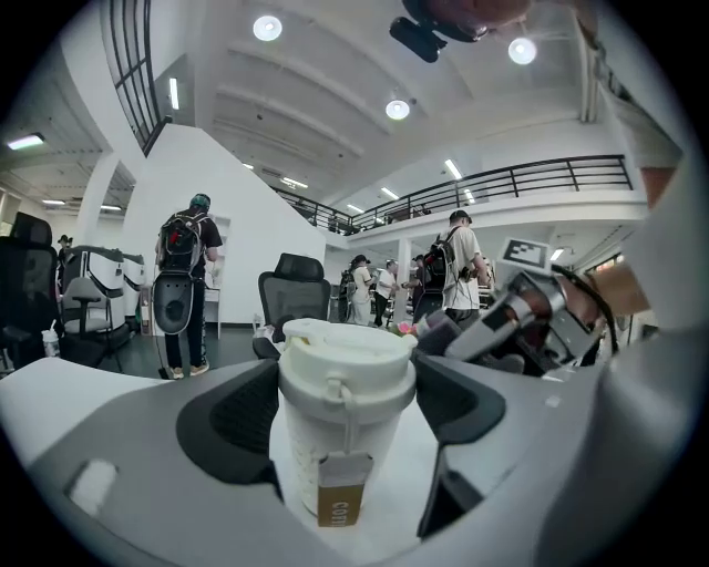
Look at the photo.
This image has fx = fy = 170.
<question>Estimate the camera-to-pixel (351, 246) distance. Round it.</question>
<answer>It's 6.0 metres away.</answer>
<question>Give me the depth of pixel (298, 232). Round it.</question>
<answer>That's 3.4 metres.</answer>
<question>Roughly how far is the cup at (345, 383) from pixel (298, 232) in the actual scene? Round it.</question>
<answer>Straight line: 3.6 metres.</answer>
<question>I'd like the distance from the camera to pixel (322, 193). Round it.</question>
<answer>8.1 metres or so.</answer>
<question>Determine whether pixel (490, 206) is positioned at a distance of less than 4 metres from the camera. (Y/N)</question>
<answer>Y</answer>
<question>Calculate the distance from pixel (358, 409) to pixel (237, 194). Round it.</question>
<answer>The distance is about 3.5 metres.</answer>
